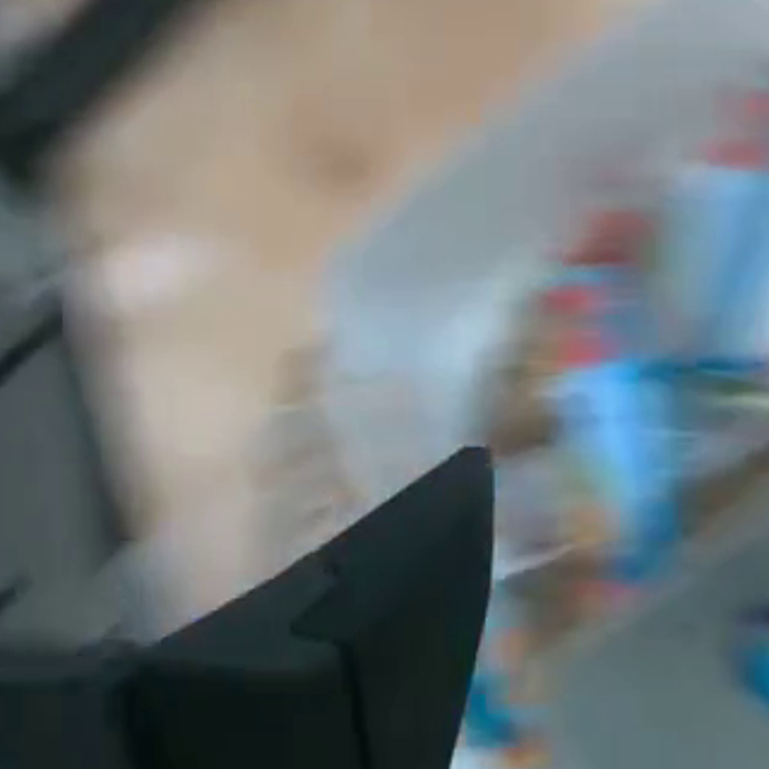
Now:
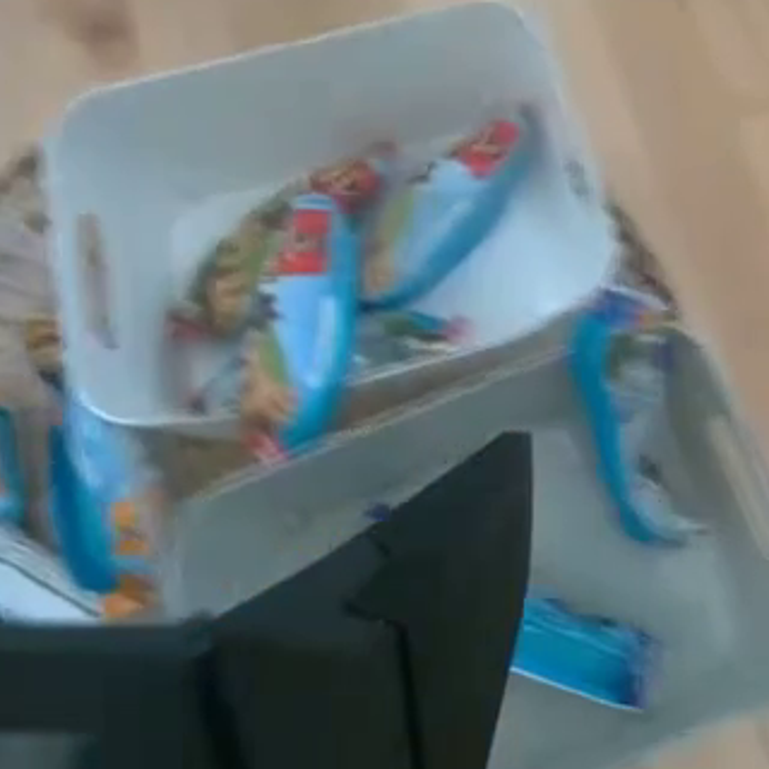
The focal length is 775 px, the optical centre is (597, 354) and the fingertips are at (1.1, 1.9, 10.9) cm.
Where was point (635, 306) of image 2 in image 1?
out of view
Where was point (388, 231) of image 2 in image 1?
[667, 273]
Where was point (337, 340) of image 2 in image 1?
[647, 432]
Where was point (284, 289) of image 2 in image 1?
[577, 386]
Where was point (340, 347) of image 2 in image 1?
[653, 440]
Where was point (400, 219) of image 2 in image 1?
[673, 254]
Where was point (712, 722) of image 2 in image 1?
out of view
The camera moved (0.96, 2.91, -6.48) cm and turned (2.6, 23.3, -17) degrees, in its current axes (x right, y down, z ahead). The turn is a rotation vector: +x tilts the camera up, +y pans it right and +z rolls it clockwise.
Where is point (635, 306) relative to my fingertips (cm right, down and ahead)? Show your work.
Match in image 1: out of view, so can't triangulate
Depth ≈ 26.9 cm
Right of the camera = (x - centre x) · depth / focal length = (635 - 597) · 26.9 / 775 = 1.3 cm
Down from the camera = (y - centre y) · depth / focal length = (306 - 354) · 26.9 / 775 = -1.7 cm
From the fingertips = (right, down, depth) - fingertips = (1.3, -1.7, 26.9) - (1.1, 1.9, 10.9) = (0.2, -3.6, 16.0) cm
If I closed now, would that point be between the fingertips? no
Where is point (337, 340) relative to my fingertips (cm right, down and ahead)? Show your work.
Match in image 1: (647, 432)
Lens distortion: small
With the camera's turn undone = (647, 432) rotated by (-2.6, -23.3, 17) degrees = (292, 437)
Shift in y = 437 - 340 = 97 px
Pixels from centre = 437 - 354 = 83 px
Depth = (focal length · move down - pixels from centre · move ahead) / shift = (775 · 2.91 - 83 · (-6.48)) / 97 = (2255.25 - (-537.84)) / 97 = 2793.09 / 97 = 28.8 cm
Right of the camera = (x - centre x) · depth / focal length = (337 - 597) · 28.8 / 775 = -9.7 cm
Down from the camera = (y - centre y) · depth / focal length = (340 - 354) · 28.8 / 775 = -0.5 cm
From the fingertips = (right, down, depth) - fingertips = (-9.7, -0.5, 28.8) - (1.1, 1.9, 10.9) = (-10.8, -2.4, 17.9) cm
If I closed now, would that point be between the fingertips? no
